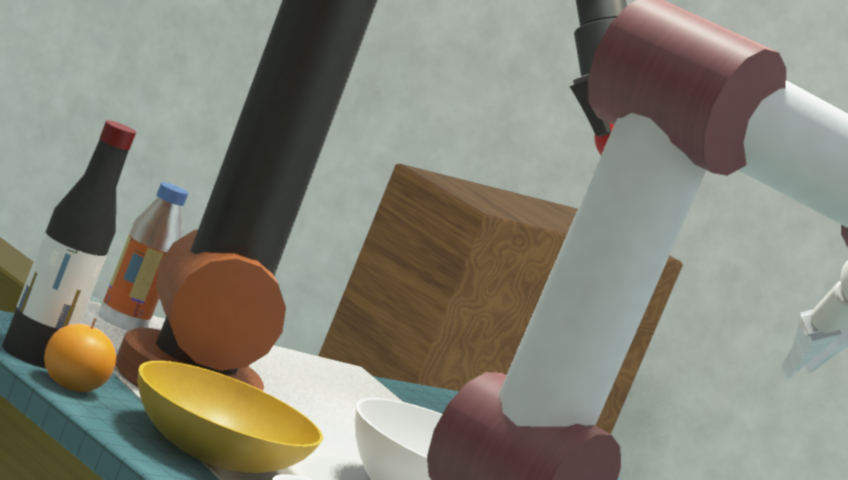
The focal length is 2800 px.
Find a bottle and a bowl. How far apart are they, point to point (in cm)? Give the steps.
Bottle: at (143, 261), depth ≈ 279.9 cm
Bowl: at (226, 410), depth ≈ 257.5 cm
Difference across the image ≈ 16.7 cm
Depth difference = 279.9 - 257.5 = 22.4 cm
Distance = √(difference across the image² + depth difference²) = √(16.7² + 22.4²) = 27.9 cm
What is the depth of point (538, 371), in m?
2.13
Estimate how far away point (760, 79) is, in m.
2.10
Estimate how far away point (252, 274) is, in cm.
259.9
